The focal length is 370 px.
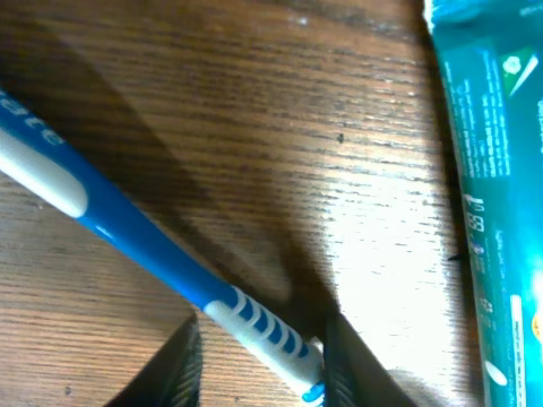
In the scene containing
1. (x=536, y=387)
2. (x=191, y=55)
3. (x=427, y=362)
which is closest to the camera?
(x=191, y=55)

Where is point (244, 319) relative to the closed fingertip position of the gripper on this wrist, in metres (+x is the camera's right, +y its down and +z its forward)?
(0.000, -0.009, -0.014)

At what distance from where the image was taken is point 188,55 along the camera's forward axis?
0.209 feet

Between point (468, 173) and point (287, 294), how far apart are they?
48mm

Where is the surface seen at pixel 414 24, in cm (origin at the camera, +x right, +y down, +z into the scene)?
(2.5, -3.1, 6.5)

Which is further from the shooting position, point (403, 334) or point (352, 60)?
point (403, 334)

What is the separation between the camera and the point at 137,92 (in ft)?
0.215

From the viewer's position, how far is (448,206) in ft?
0.271

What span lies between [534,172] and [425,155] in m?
0.018

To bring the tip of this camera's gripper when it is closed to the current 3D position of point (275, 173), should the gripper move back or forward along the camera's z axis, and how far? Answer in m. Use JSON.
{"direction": "back", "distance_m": 0.019}

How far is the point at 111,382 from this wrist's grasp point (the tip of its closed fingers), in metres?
0.044

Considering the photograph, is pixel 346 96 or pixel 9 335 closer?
pixel 346 96

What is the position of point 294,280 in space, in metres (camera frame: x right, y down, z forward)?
(0.005, 0.019, 0.089)

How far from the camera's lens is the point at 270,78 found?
6.7 cm

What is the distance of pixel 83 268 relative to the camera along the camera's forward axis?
0.083 m

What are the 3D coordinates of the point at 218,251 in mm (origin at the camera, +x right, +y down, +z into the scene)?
(-12, 11, 83)

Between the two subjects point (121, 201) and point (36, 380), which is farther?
point (36, 380)

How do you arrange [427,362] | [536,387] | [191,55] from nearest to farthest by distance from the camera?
[191,55]
[536,387]
[427,362]

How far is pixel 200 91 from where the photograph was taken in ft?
0.219

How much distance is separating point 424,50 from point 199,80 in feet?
0.133

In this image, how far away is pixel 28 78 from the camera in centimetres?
6.3

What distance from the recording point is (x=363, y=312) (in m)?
0.096

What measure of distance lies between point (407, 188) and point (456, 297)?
0.120 feet

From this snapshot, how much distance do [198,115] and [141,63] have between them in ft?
0.044

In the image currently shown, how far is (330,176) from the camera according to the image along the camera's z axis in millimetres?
77

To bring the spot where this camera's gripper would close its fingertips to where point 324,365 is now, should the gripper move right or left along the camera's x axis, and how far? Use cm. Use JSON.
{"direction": "right", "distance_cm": 1.9}
